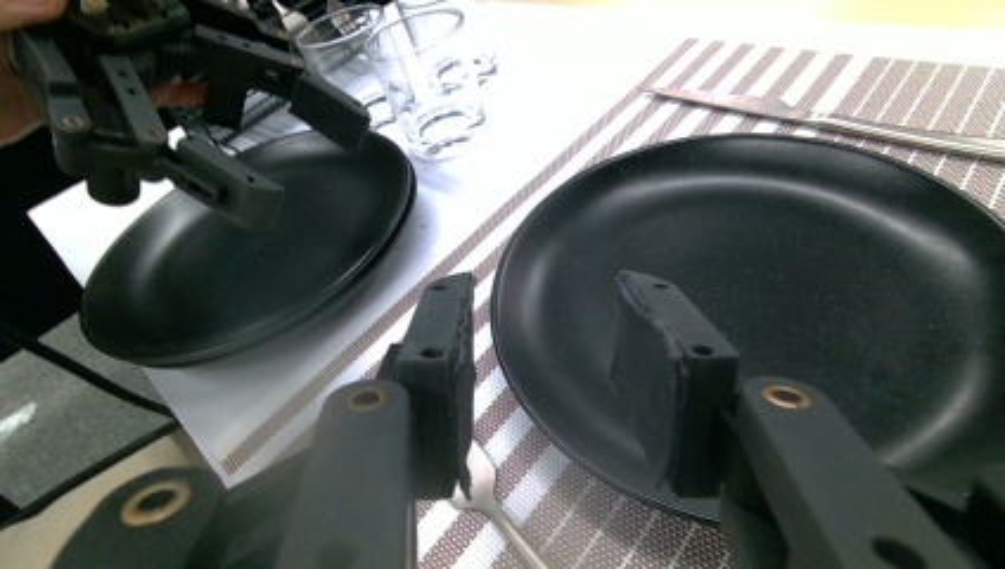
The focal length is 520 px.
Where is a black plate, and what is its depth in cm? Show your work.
Position in the image: (200, 285)
Edge pixels: (90, 338), (408, 163)
Span in pixels = sqrt((408 - 90)^2 + (338 - 163)^2) = 363 px
Actual span ≈ 20.2 cm
Depth = focal length * actual span / span in pixels = 520 * 20.2 / 363 = 28.9 cm
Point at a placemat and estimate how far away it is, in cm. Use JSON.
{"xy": [589, 527], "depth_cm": 18.8}
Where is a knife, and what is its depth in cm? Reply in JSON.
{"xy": [975, 148], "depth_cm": 26.7}
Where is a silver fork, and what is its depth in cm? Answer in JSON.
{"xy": [482, 503], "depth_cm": 20.2}
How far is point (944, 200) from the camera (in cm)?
22.1
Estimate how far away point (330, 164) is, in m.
0.375
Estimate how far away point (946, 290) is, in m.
0.202
